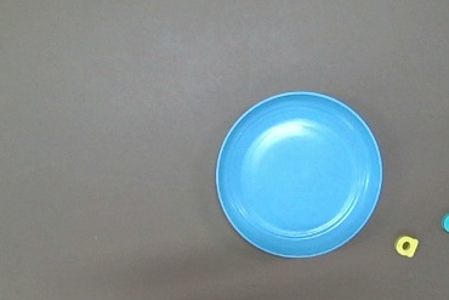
Tell me the distance between the camera and the blue plate @ [300, 176]. Tell me briefly.
Answer:
575 millimeters.
Set the gripper width for the blue plate @ [300, 176]: how wide is it? Tell me briefly.
Answer:
It measures about 197 millimeters.
